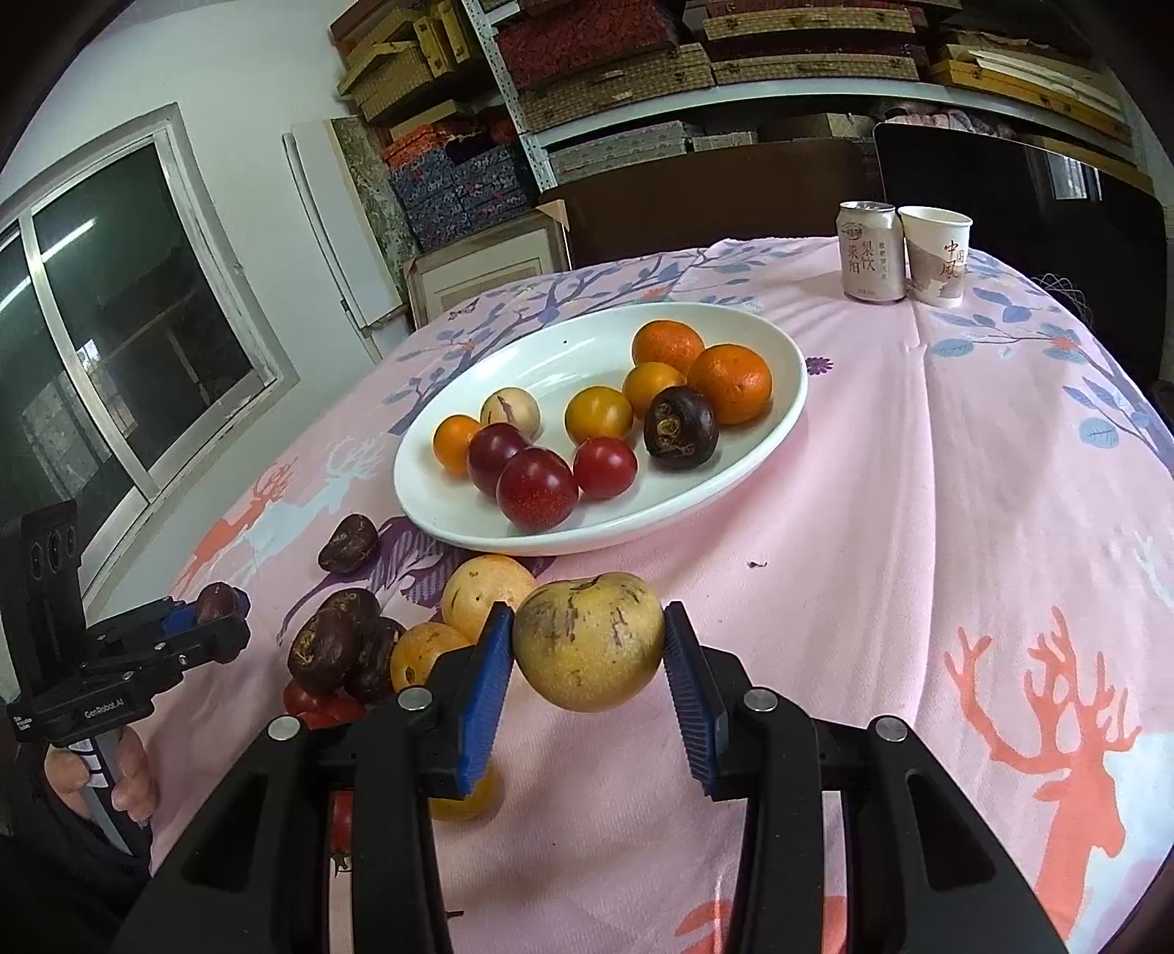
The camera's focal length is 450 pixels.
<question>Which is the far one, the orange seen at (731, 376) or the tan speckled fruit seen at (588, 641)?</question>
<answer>orange</answer>
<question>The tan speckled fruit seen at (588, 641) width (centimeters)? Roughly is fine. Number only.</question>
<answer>4</answer>
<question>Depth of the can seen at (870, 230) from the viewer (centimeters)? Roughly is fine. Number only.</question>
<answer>28</answer>
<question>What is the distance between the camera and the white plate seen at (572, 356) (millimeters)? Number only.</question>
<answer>356</answer>
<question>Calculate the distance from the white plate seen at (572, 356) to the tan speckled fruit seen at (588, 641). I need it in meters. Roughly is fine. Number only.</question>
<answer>0.29</answer>
